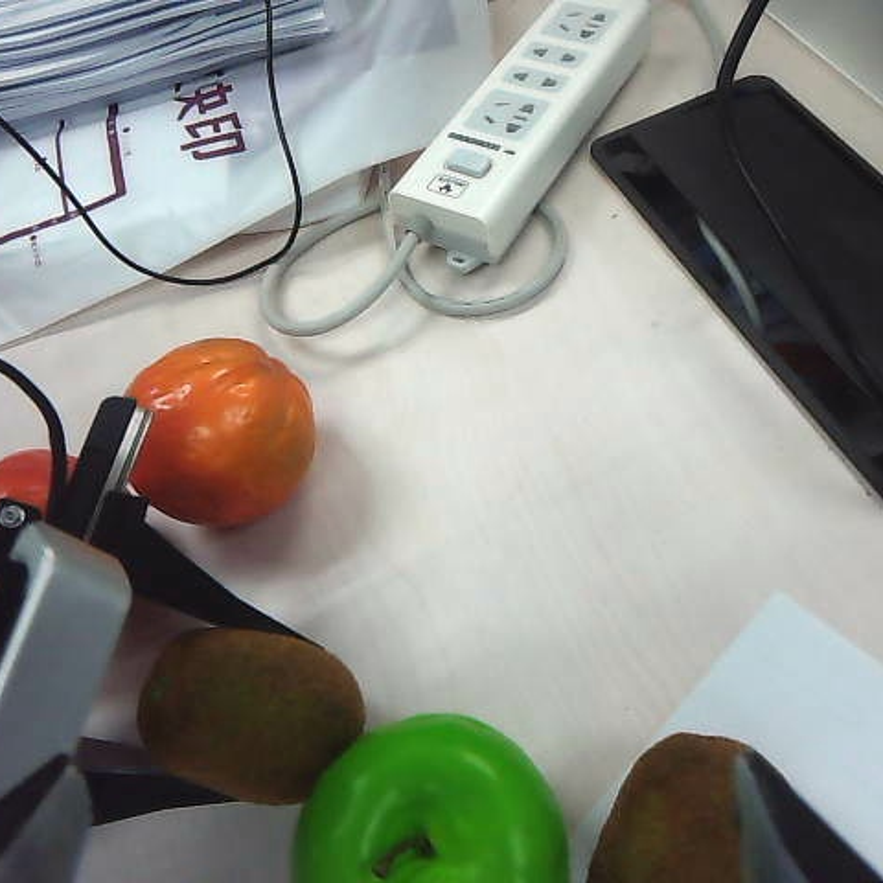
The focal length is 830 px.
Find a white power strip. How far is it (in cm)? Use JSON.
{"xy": [521, 113], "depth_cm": 43.0}
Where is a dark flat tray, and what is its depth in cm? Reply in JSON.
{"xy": [843, 295], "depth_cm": 38.0}
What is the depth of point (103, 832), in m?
0.31
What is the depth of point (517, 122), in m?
0.43
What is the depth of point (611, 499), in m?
0.35
